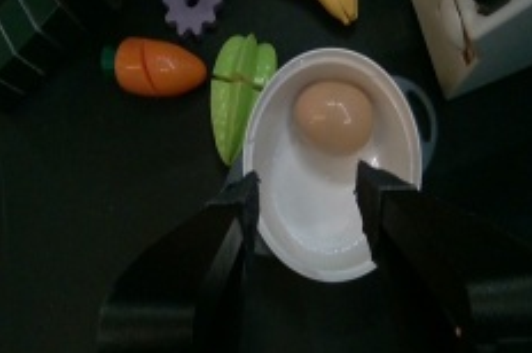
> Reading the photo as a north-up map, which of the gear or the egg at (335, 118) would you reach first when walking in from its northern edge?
the gear
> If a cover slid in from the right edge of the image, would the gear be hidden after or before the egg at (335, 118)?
after
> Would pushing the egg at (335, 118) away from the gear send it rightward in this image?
yes
